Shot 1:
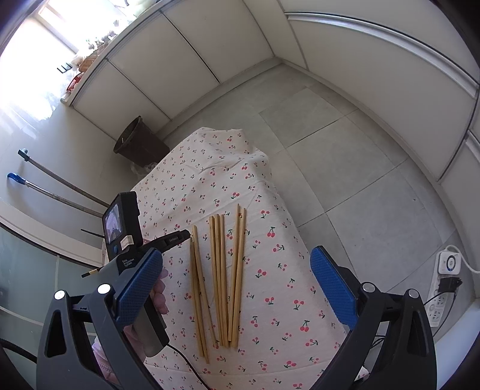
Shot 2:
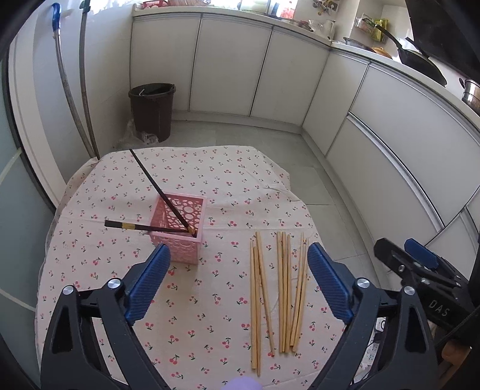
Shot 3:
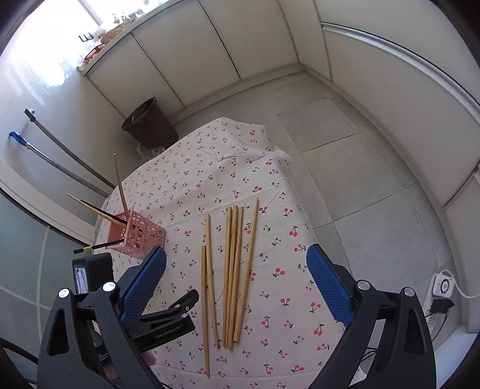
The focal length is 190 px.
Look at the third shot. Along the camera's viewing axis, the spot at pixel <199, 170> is 41.1 centimeters out.
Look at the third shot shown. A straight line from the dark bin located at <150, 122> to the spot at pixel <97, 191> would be 47.0 centimeters long.
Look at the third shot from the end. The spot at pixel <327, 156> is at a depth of 56.8 centimeters.
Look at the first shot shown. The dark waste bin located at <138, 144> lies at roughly 88.6 centimeters from the camera.
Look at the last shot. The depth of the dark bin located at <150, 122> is 85.3 centimeters.
